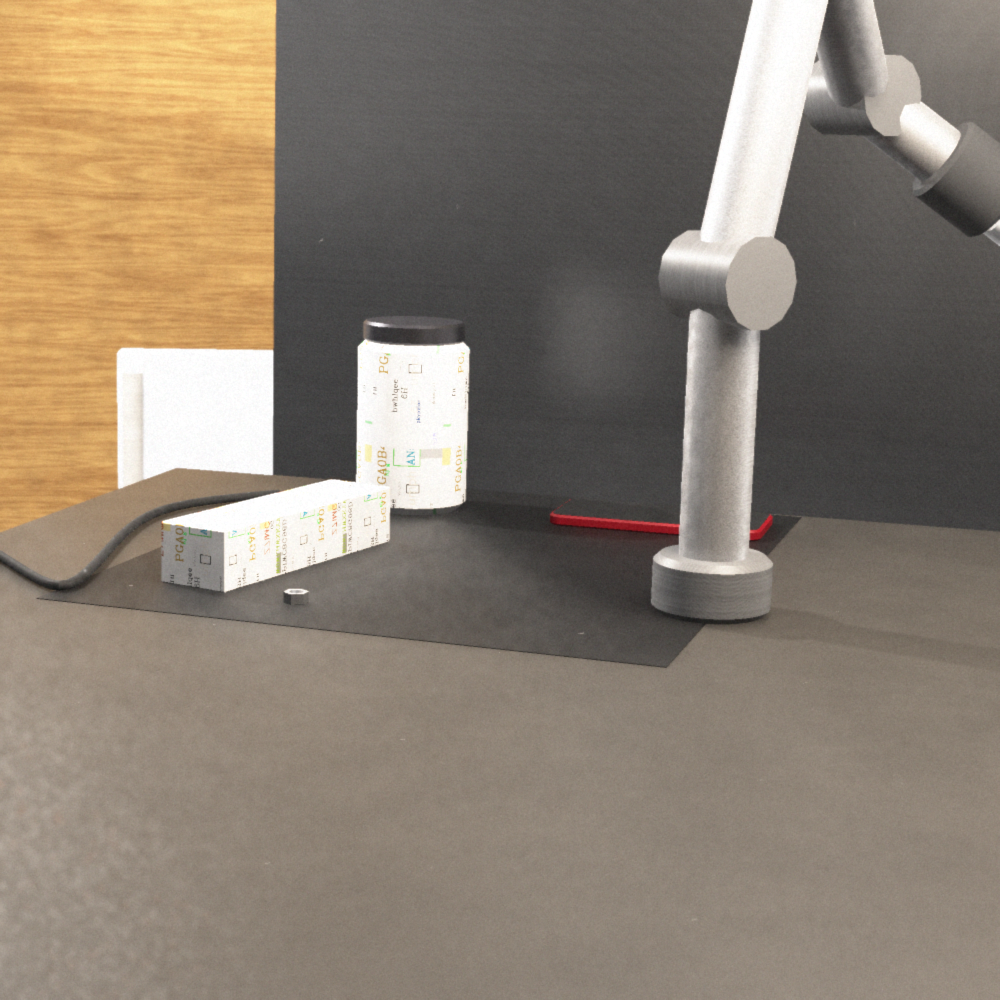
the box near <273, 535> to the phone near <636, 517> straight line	1.0 feet
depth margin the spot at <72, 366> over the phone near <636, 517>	9.8 feet
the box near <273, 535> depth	4.1 feet
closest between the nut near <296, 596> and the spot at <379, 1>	The nut near <296, 596>
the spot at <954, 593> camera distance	4.1 feet
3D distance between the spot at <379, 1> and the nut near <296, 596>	2.5 feet
